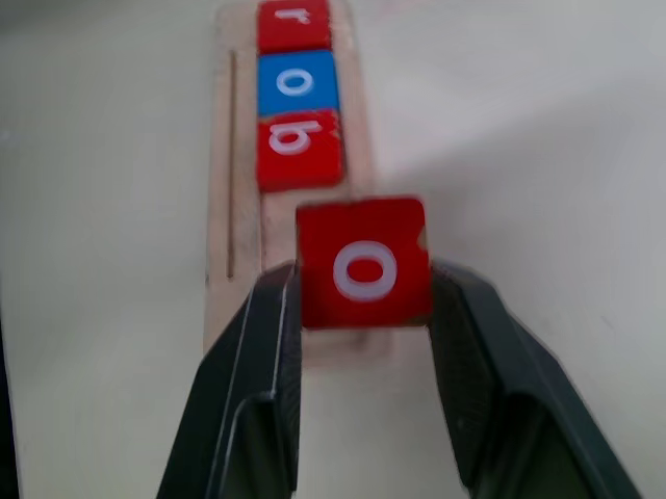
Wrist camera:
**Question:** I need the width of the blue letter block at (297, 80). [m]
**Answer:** About 0.031 metres

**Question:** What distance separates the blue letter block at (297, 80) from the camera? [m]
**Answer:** About 0.164 metres

